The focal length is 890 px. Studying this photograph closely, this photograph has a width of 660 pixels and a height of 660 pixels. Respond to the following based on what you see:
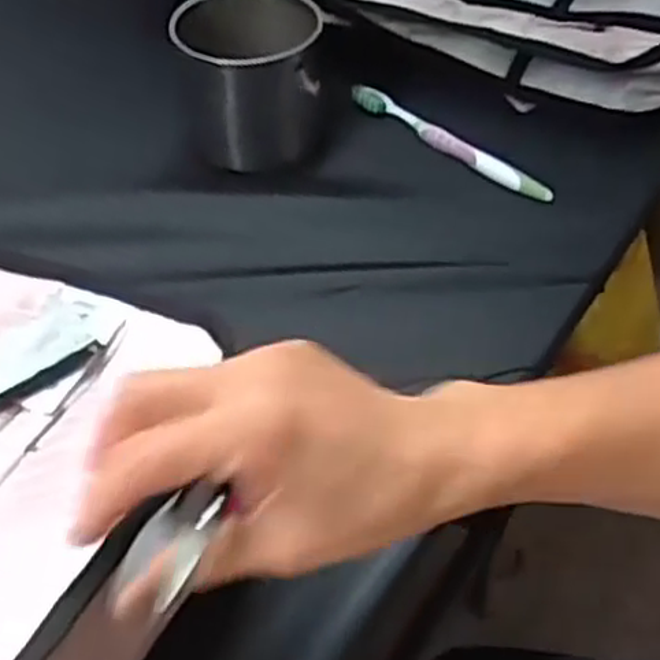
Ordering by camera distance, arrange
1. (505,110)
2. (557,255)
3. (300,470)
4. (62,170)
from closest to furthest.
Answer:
1. (300,470)
2. (557,255)
3. (505,110)
4. (62,170)

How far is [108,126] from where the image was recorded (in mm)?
801

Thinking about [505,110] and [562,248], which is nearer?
[562,248]

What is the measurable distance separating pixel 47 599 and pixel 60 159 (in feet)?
1.927

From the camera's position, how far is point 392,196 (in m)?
0.624

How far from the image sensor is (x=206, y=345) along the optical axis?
1.334 feet

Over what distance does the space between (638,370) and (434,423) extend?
0.098 m

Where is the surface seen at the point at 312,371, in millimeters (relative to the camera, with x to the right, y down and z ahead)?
(-5, 15, 309)

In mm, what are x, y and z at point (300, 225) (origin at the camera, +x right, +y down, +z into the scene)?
(-18, -70, 608)

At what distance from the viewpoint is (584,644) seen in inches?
46.67

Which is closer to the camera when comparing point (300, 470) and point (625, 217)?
point (300, 470)

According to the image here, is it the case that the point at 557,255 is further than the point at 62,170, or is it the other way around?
the point at 62,170

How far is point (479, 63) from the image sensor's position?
683 mm

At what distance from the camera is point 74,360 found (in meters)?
0.404

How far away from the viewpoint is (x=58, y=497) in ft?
1.143

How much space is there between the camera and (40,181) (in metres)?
0.844

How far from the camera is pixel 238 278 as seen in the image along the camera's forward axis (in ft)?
1.873

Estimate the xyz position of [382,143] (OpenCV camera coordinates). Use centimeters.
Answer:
(4.2, -14.1, 68.3)

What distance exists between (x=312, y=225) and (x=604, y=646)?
859mm

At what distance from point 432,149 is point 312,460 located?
1.373ft

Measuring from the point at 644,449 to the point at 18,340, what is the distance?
11.26 inches

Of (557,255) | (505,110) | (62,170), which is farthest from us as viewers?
(62,170)

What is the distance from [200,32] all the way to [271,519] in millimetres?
438
